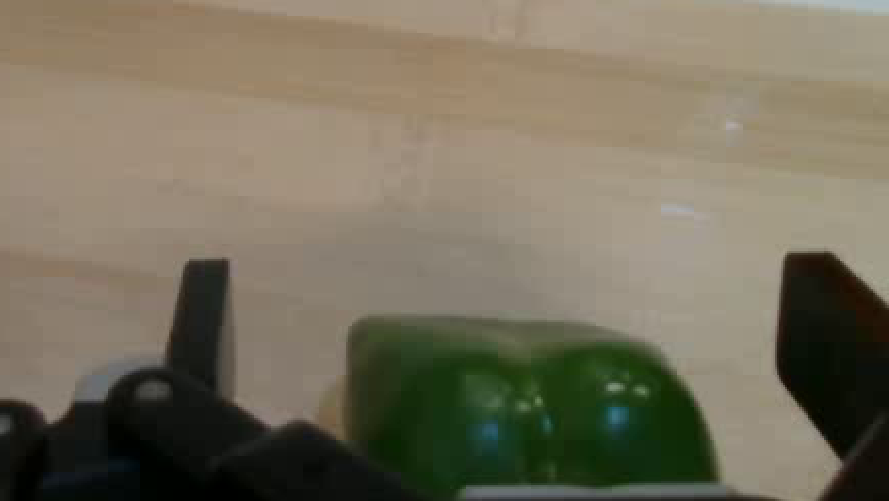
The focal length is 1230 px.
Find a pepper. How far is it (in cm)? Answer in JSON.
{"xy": [525, 406], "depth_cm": 17.8}
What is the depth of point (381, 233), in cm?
28.1
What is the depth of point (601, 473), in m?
0.17
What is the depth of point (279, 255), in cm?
28.0
